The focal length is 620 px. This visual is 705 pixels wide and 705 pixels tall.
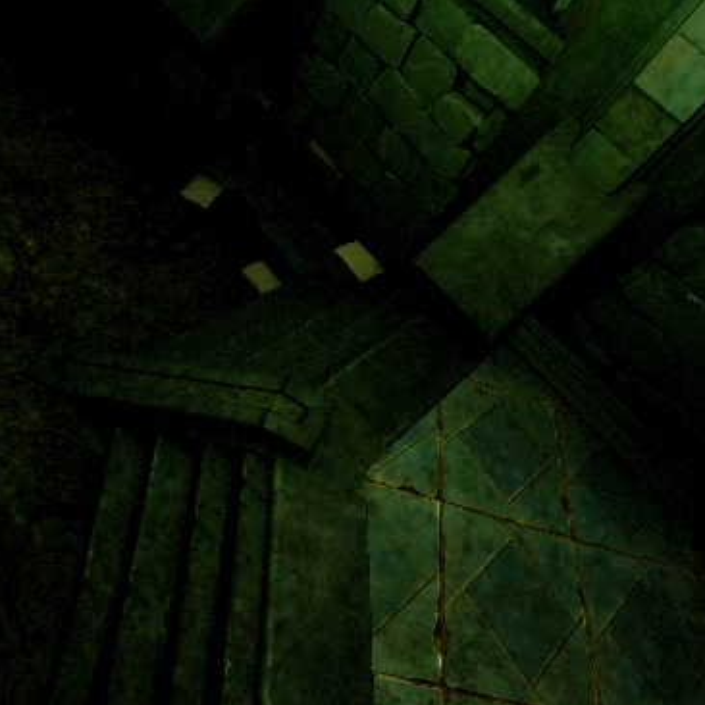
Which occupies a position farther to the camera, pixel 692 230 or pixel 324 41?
pixel 324 41

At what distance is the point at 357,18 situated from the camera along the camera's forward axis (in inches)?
231

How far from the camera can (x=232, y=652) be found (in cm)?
384

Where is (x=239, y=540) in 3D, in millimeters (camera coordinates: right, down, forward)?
(-745, 1192, 4170)

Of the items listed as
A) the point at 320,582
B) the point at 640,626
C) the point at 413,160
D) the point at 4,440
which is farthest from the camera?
the point at 413,160

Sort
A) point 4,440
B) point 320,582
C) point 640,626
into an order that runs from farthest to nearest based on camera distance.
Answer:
1. point 640,626
2. point 4,440
3. point 320,582

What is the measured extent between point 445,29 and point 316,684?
5280 millimetres

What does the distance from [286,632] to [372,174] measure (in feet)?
15.0

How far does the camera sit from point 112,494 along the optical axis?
15.2 feet

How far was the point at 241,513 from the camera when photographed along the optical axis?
4.26 m

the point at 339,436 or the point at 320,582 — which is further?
the point at 339,436

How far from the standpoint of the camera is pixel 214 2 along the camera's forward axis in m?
5.67

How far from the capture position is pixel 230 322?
607cm

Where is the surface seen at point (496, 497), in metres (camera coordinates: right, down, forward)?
(1.12, 1.12, 5.15)

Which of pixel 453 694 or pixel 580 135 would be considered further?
pixel 580 135

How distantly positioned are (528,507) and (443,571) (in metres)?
1.02

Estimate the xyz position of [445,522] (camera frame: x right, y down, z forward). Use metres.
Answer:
(0.68, 1.23, 4.84)

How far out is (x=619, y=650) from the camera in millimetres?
4910

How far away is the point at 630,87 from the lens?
4.44 meters

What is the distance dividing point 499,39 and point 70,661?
5678mm

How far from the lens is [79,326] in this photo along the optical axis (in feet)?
18.3

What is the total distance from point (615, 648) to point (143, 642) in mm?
3339

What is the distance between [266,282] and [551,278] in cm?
335
